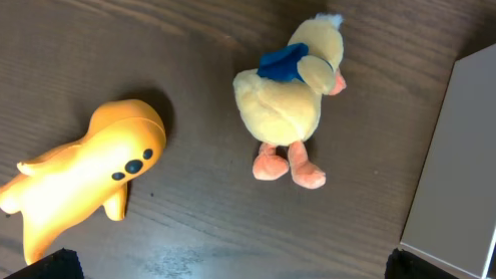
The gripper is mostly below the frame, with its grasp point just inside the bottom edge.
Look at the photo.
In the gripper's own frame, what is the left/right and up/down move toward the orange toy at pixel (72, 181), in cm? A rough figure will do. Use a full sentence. To center the orange toy at pixel (72, 181) on the tool axis, the gripper moves 12 cm left and 5 cm down.
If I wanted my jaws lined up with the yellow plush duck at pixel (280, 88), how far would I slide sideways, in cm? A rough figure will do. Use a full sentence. The sideways correction needed to align the end effector with the yellow plush duck at pixel (280, 88) is 4 cm right.
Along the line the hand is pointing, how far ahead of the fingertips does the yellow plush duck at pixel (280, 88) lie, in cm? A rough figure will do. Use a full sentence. The remaining forward travel before the fingers are even with the yellow plush duck at pixel (280, 88) is 18 cm.
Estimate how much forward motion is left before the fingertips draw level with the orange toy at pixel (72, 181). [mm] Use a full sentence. The gripper's remaining advance to be level with the orange toy at pixel (72, 181) is 138 mm.
